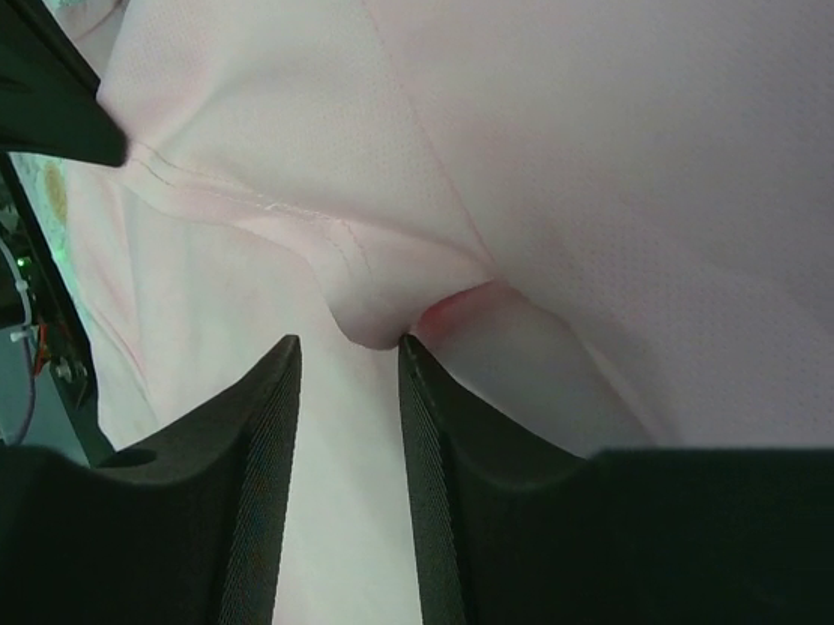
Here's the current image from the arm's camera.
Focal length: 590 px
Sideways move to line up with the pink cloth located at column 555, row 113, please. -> 41 millimeters to the right
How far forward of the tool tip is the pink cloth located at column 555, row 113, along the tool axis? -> Roughly 17 millimeters
